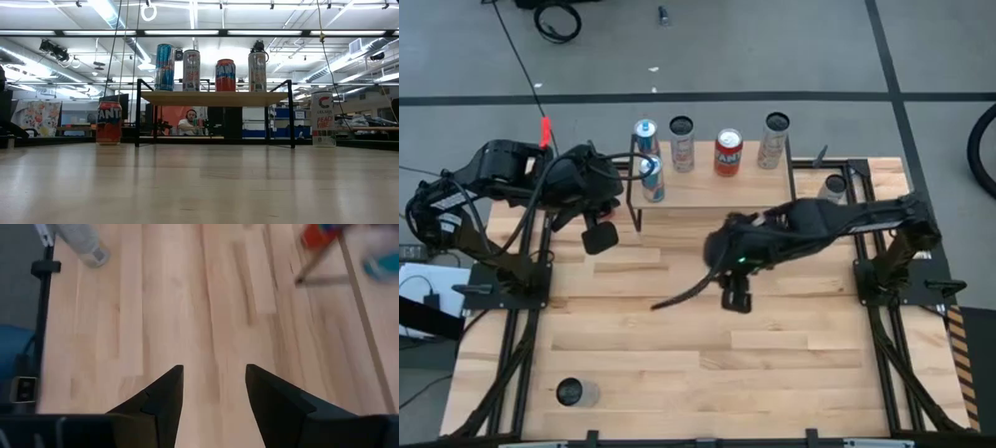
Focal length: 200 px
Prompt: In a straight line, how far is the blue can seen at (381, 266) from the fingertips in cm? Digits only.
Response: 27.7

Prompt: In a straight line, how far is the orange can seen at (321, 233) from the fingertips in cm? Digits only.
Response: 42.9

